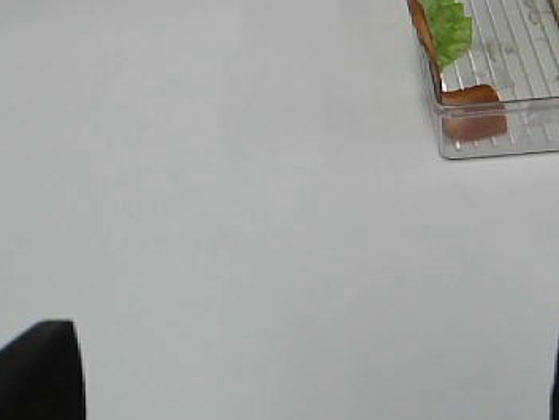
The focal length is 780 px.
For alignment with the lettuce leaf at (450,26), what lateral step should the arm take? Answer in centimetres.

My estimate is 8.6 cm right.

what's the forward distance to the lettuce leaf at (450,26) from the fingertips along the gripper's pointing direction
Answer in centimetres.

The lettuce leaf at (450,26): 36.5 cm.

